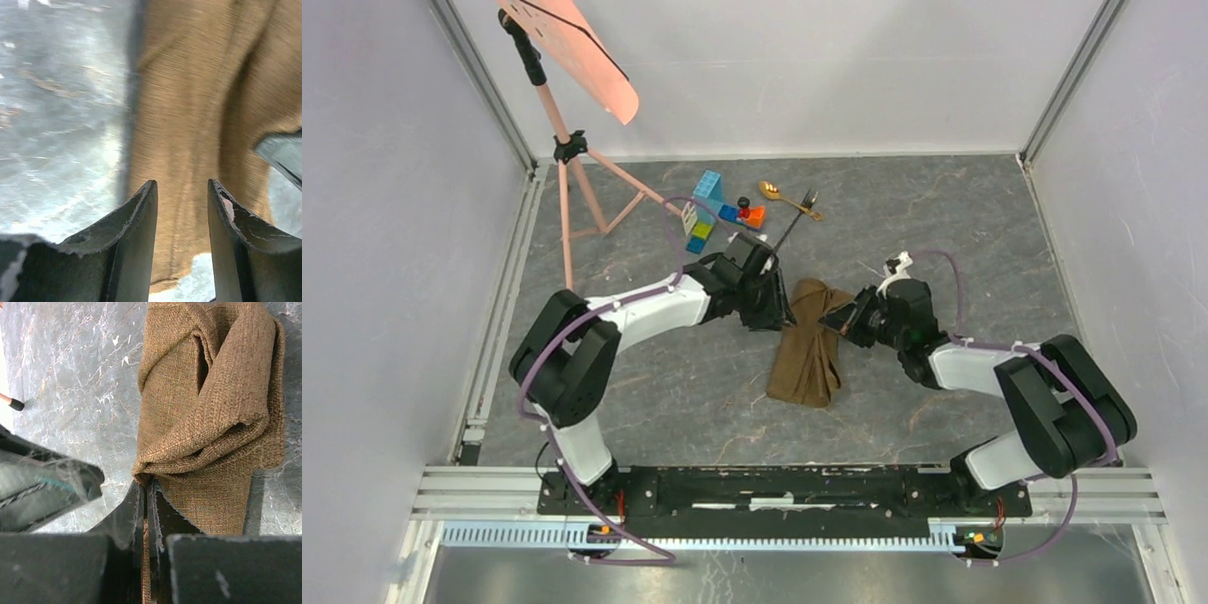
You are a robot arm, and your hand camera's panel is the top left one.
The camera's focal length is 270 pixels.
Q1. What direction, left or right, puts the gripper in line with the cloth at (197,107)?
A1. right

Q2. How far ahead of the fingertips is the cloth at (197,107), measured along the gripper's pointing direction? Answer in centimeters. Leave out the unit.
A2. 6.4

